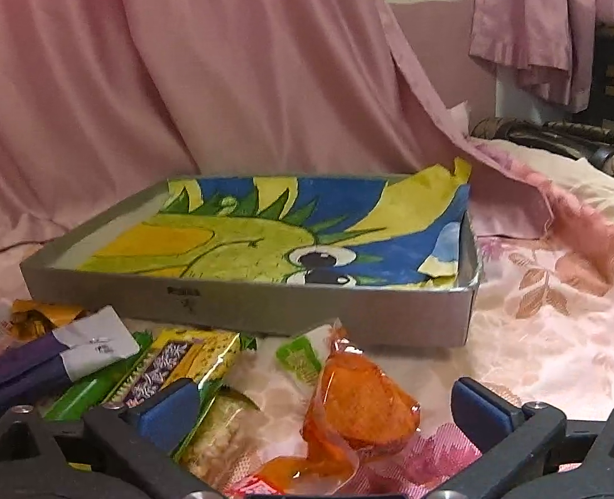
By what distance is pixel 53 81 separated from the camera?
0.43 meters

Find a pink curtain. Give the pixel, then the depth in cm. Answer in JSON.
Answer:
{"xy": [99, 65], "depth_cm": 44.9}

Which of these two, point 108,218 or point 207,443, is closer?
point 207,443

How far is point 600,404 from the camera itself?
0.581 feet

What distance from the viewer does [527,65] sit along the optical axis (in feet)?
1.89

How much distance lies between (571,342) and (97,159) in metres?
0.55

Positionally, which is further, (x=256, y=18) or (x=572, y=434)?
(x=256, y=18)

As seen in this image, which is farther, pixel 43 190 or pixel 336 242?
pixel 43 190

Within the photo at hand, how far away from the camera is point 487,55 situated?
2.043 ft

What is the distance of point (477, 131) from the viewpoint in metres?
0.62

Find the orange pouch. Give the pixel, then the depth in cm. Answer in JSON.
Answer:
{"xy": [360, 408], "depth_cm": 14.3}

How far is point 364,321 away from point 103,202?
1.405 ft

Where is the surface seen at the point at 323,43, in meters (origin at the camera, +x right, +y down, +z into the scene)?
(0.016, -0.229, 0.422)

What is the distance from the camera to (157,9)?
0.40m

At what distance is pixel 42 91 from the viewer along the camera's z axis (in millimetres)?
428

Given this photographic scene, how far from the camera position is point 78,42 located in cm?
42.9

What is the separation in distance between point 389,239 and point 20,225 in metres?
0.46

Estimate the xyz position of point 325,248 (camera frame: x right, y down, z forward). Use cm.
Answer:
(1.6, -0.1, 35.5)

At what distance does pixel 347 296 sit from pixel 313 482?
110 millimetres
